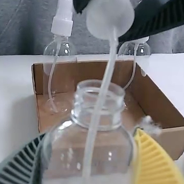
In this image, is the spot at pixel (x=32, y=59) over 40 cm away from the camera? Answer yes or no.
yes

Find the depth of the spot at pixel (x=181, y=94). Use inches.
It's about 15.6 in away.

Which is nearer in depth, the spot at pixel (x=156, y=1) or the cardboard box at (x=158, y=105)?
the spot at pixel (x=156, y=1)

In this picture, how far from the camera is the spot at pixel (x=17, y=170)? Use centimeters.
8.8 cm, roughly.

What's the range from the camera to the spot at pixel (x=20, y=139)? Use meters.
That's 0.310 m.

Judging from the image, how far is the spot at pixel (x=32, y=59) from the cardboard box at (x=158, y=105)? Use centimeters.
Approximately 29.9 cm.

